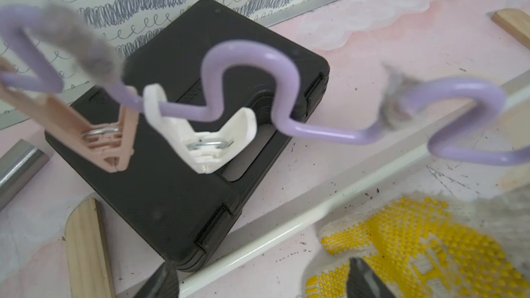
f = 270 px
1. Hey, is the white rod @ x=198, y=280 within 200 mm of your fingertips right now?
Yes.
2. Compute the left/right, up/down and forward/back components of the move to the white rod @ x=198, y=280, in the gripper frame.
Left by 53 mm, down by 117 mm, forward by 79 mm.
